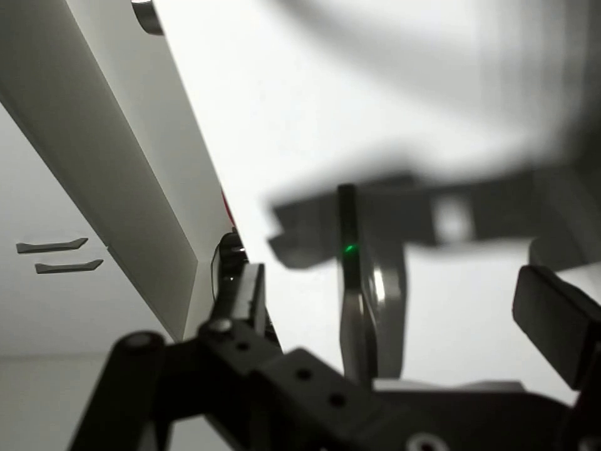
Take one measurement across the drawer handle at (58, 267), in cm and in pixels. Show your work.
Real size: about 15.5 cm
Edge pixels: (35, 269), (100, 264)
Size in the image = sqrt((100 - 35)^2 + (269 - 264)^2) = 65 px
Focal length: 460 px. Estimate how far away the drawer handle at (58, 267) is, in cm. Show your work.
Distance = focal length * real size / size in the image = 460 * 15.5 / 65 = 109.7 cm
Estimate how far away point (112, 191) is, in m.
1.050
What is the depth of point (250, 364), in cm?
10.0
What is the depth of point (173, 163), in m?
1.204
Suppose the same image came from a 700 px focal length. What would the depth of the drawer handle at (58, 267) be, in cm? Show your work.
Distance = focal length * real size / size in the image = 700 * 15.5 / 65 = 166.9 cm
